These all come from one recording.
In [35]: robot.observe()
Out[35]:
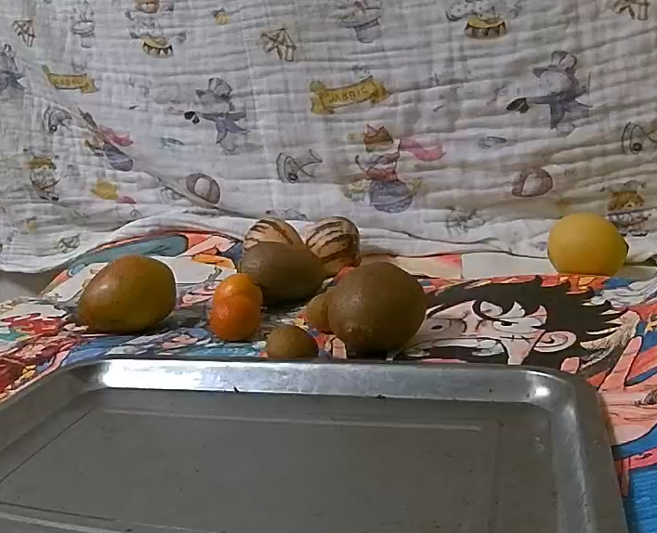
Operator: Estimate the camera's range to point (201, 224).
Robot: 26.8 inches
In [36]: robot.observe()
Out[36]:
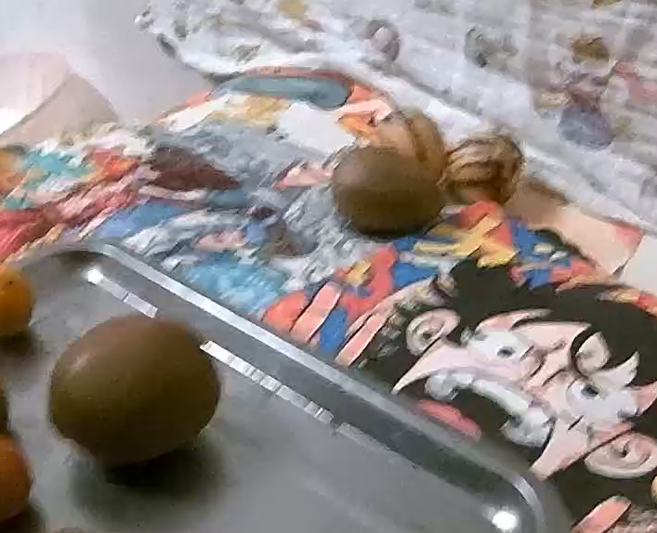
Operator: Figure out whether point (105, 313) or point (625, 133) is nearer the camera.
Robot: point (105, 313)
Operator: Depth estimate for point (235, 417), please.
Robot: 10.9 inches
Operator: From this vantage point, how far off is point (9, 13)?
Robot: 47.9 inches
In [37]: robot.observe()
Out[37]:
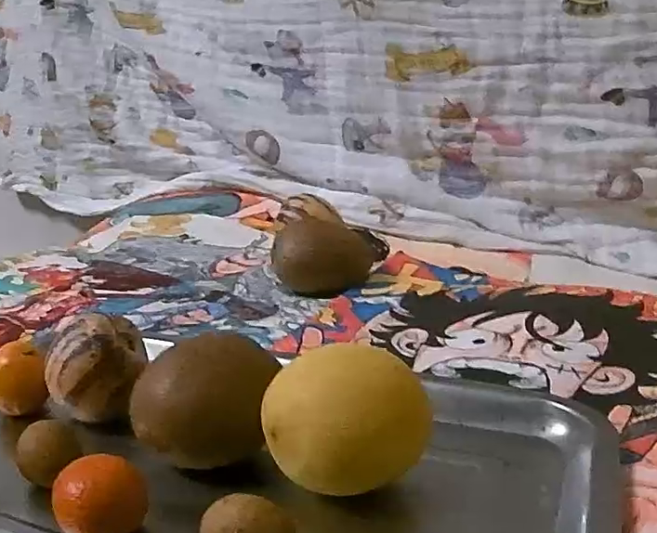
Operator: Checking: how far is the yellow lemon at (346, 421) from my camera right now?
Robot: 8.9 inches
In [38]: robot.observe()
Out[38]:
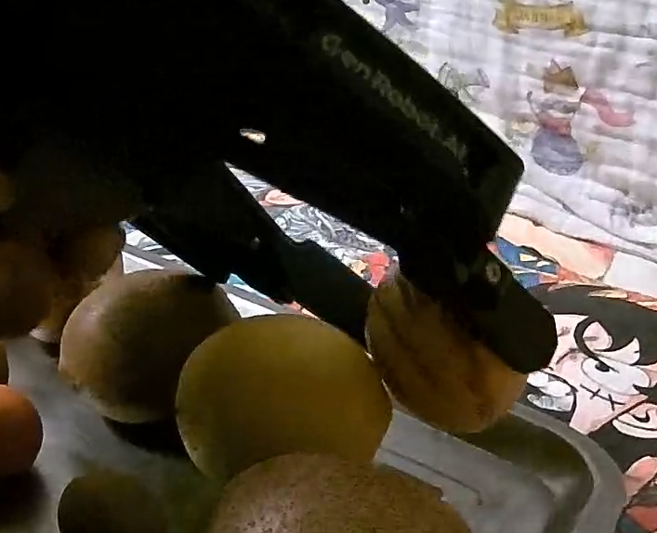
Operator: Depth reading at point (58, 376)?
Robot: 9.9 inches
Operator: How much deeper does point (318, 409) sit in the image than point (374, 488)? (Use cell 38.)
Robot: 2.5 inches
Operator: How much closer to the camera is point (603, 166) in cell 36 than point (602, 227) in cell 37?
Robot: 3.0 inches
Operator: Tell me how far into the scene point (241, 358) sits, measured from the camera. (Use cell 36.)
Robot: 12.1 inches
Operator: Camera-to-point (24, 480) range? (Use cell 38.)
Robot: 7.7 inches
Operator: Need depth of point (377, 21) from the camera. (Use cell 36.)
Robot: 21.6 inches
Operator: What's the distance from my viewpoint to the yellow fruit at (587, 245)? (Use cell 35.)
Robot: 19.8 inches
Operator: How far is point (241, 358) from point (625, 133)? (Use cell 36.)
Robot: 11.5 inches
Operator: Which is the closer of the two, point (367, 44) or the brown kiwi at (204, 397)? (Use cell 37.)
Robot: the brown kiwi at (204, 397)
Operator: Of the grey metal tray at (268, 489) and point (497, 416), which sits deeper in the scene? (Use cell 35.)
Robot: point (497, 416)
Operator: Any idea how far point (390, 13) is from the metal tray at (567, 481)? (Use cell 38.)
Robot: 16.7 inches
